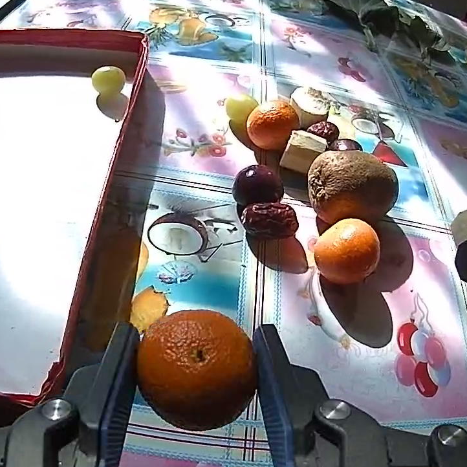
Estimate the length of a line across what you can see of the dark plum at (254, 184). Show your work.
Real span ≈ 2.9 cm
Edges: (232, 187), (281, 181)
Span in pixels = √((281 - 232)² + (187 - 181)²) = 49 px
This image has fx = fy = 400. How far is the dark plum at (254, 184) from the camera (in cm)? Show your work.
Depth = focal length · real span / span in pixels = 400 · 2.9 / 49 = 23.7 cm
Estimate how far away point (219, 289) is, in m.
0.208
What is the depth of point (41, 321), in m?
0.183
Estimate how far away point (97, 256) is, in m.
0.213
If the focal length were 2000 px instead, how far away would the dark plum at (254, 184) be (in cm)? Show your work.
Depth = focal length · real span / span in pixels = 2000 · 2.9 / 49 = 118.4 cm
